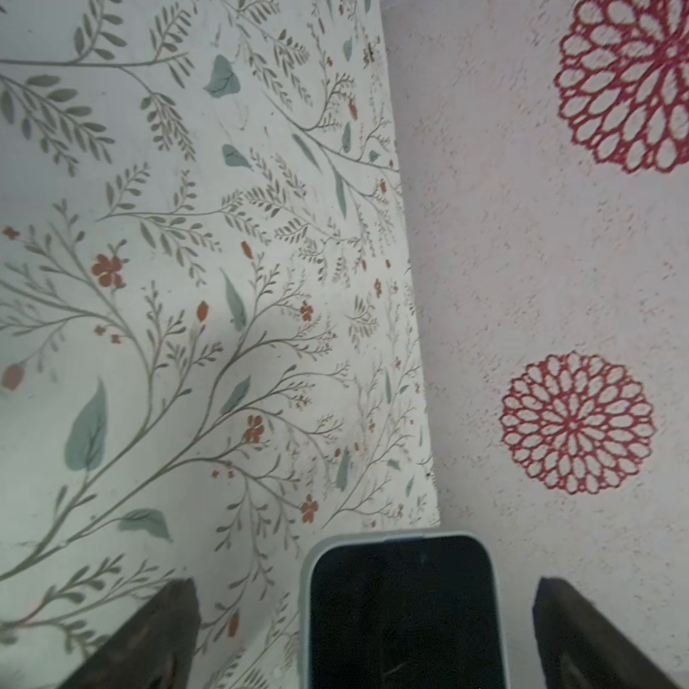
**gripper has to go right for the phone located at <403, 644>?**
yes

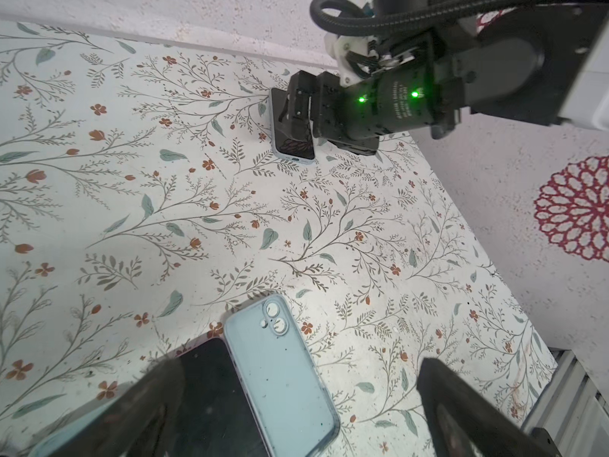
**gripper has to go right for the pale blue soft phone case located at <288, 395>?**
no

